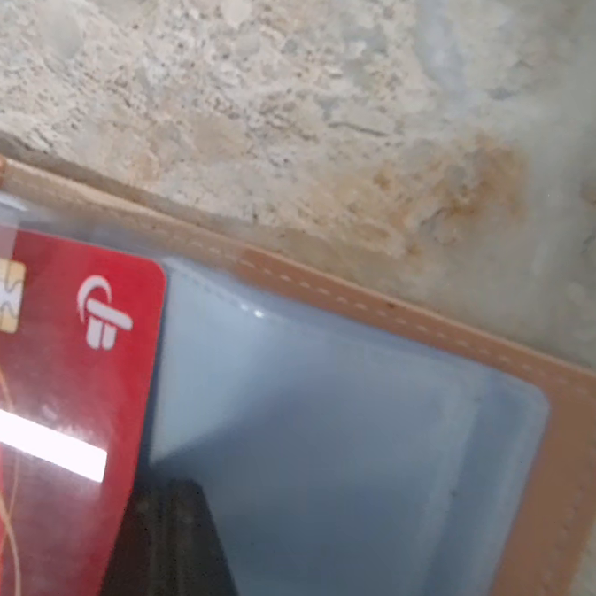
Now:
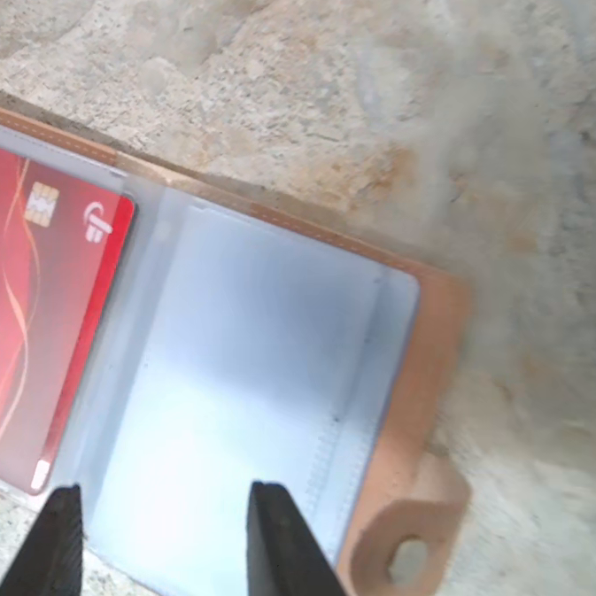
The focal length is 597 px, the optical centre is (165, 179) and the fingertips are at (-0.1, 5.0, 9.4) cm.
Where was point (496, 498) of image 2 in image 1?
out of view
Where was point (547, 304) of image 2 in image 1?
out of view
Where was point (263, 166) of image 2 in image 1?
[255, 181]
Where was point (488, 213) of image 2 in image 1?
out of view
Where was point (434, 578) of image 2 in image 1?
out of view
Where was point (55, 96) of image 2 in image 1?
out of view
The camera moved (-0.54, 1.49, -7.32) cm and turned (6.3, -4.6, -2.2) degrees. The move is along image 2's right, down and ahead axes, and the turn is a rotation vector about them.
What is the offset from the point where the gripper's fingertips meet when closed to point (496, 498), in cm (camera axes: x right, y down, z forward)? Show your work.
In image 1: out of view, so can't triangulate
Depth ≈ 14.7 cm
Right of the camera ≈ 8.2 cm
Down from the camera ≈ 7.3 cm
Offset = (right, down, depth) - fingertips = (8.2, 7.3, 14.7) - (-0.1, 5.0, 9.4) = (8.3, 2.3, 5.3) cm
Is that point where the fingertips would close? no
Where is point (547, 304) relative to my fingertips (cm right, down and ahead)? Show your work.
In image 1: out of view, so can't triangulate
Depth ≈ 14.7 cm
Right of the camera ≈ 9.4 cm
Down from the camera ≈ 2.9 cm
Offset = (right, down, depth) - fingertips = (9.4, 2.9, 14.7) - (-0.1, 5.0, 9.4) = (9.5, -2.1, 5.3) cm
Is that point where the fingertips would close? no
